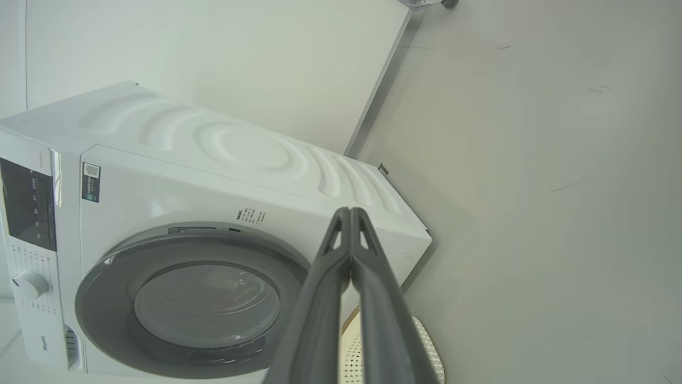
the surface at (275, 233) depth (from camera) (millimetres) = 502
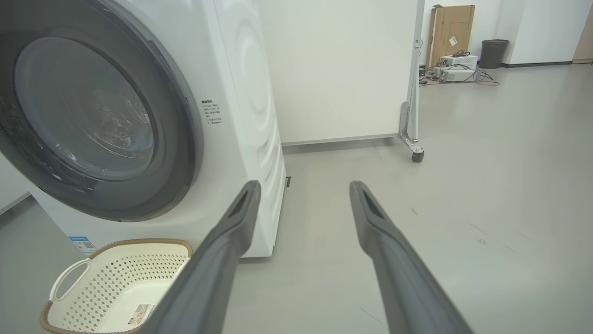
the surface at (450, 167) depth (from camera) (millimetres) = 920
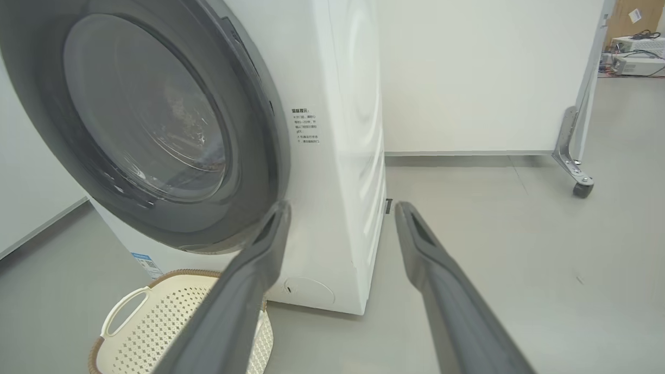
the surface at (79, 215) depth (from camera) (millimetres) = 1256
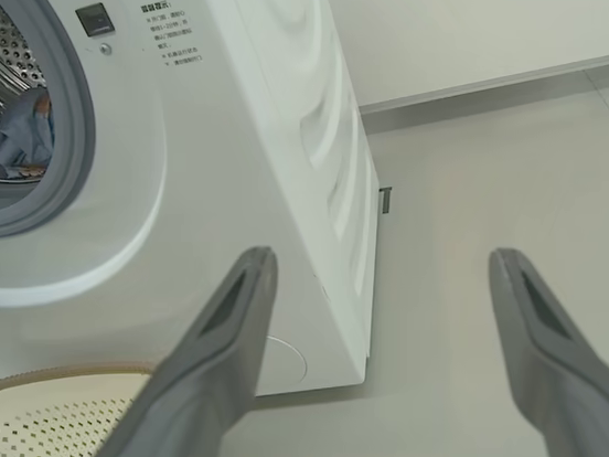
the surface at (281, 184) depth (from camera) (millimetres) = 477
